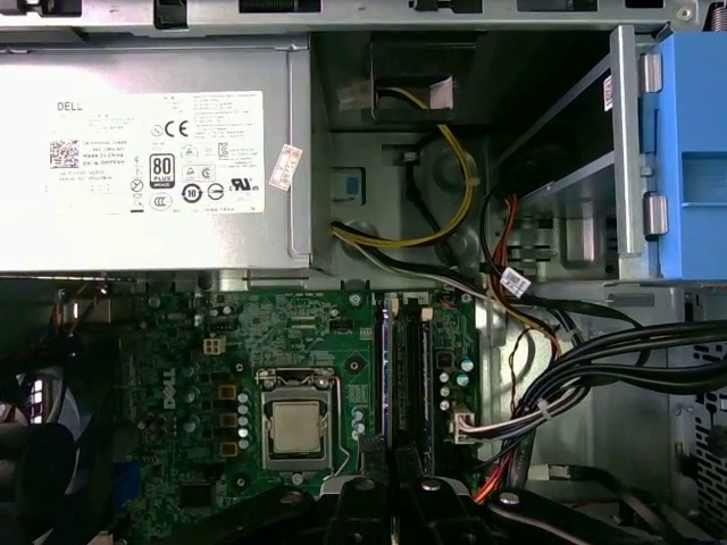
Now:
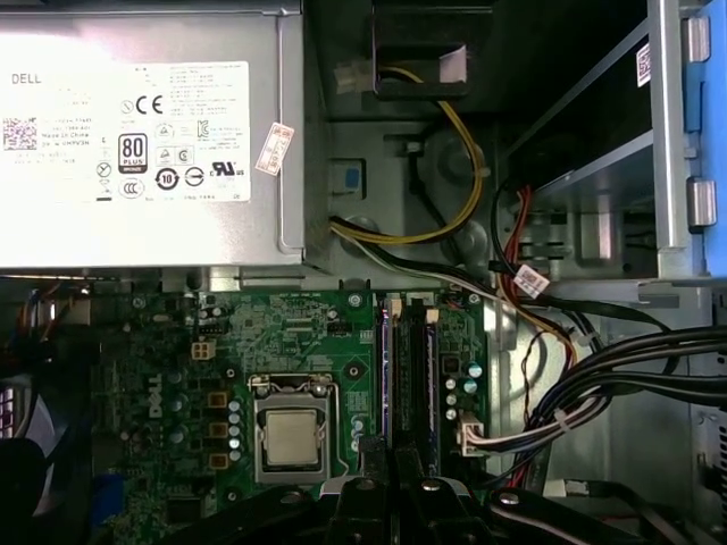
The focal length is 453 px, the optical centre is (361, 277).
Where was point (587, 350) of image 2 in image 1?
[569, 345]
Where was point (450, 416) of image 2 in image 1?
[443, 407]
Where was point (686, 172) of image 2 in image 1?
[643, 187]
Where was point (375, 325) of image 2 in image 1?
[374, 322]
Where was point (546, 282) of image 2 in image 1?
[528, 283]
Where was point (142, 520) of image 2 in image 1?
[157, 504]
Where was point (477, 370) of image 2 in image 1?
[469, 365]
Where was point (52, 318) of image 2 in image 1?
[76, 316]
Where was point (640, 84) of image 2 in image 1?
[606, 109]
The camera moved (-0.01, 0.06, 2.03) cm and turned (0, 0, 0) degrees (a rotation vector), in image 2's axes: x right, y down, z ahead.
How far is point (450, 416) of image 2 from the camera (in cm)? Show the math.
Match in image 1: (443, 407)
Lens distortion: small
With the camera's turn undone = (443, 407) rotated by (0, 0, 0) degrees = (443, 407)
Parallax in y = 407 − 416 = -9 px, too small to triangulate
Depth by eye ≈ 26.0 cm
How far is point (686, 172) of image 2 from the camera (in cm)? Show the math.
Match in image 1: (643, 187)
Lens distortion: small
With the camera's turn undone = (643, 187) rotated by (0, 0, 0) degrees = (643, 187)
Parallax in x = 643 − 686 = -43 px
Pixels from centre = 643 − 361 = 282 px
Depth = (focal length × move right − pixels from centre × move ahead) / parallax = (453 × (-0.01) − 282 × 2.03) / (-43) = (-4.53 − 572.46) / (-43) = -576.99 / (-43) = 13.4 cm
